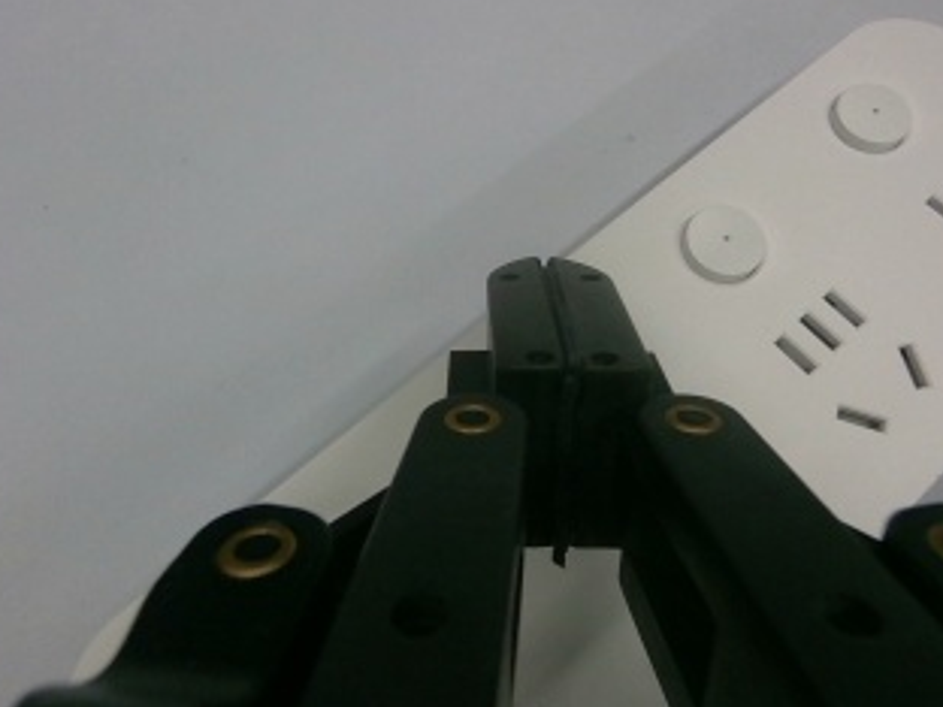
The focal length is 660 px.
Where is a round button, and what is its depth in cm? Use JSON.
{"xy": [868, 116], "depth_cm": 12.5}
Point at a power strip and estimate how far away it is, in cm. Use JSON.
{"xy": [859, 267], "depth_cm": 11.6}
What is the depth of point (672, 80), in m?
0.17
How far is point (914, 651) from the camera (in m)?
0.05
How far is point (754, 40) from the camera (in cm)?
17.5
